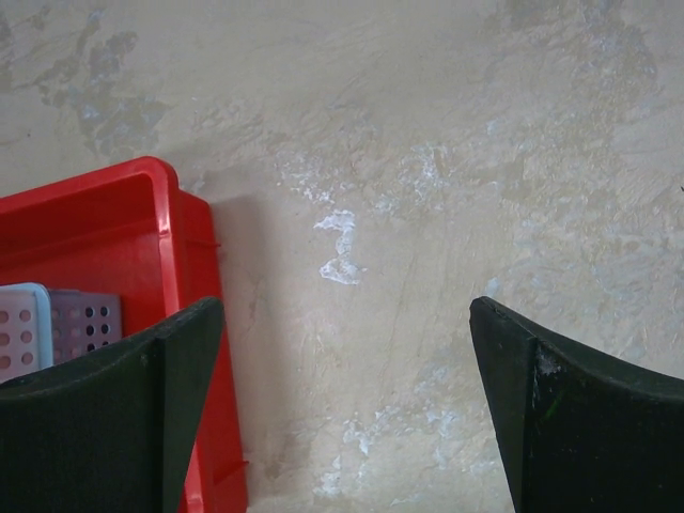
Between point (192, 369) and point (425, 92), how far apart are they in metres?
0.28

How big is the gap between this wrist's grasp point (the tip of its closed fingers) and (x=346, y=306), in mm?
177

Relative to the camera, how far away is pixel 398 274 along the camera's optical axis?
1.038 ft

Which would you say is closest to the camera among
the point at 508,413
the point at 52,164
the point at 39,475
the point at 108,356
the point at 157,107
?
the point at 39,475

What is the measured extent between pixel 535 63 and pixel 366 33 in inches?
5.24

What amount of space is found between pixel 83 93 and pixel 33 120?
68mm

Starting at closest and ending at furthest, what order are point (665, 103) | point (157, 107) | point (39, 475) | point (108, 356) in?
1. point (39, 475)
2. point (108, 356)
3. point (665, 103)
4. point (157, 107)

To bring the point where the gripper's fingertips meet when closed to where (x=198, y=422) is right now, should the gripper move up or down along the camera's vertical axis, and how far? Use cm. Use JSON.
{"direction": "down", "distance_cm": 3.4}

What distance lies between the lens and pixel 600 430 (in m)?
0.07

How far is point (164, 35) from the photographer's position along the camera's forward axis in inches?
15.41

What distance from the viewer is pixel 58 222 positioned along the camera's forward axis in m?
0.35

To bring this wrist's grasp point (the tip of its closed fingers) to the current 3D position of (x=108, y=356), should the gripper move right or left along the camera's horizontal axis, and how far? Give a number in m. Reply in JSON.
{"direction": "left", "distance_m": 0.053}

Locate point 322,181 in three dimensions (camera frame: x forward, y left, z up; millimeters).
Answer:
(338, 22, 65)

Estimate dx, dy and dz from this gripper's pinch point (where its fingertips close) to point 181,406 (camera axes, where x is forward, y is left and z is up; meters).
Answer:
(-0.034, 0.045, -0.024)

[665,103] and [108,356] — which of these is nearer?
[108,356]

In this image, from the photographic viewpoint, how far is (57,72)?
42.5cm

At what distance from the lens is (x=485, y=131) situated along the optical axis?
305mm

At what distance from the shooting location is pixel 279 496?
0.33m

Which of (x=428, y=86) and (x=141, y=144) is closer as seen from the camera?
(x=428, y=86)

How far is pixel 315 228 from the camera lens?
337 mm

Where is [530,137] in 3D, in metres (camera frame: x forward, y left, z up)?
(0.297, -0.129, 0.089)

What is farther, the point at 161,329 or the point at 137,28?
the point at 137,28

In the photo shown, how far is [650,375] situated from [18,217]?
41.8 centimetres

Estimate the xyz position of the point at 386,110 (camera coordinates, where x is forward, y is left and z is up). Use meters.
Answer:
(0.327, -0.029, 0.118)

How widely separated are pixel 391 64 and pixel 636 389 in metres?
0.32

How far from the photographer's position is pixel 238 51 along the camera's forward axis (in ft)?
1.21

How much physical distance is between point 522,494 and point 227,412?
0.27 metres
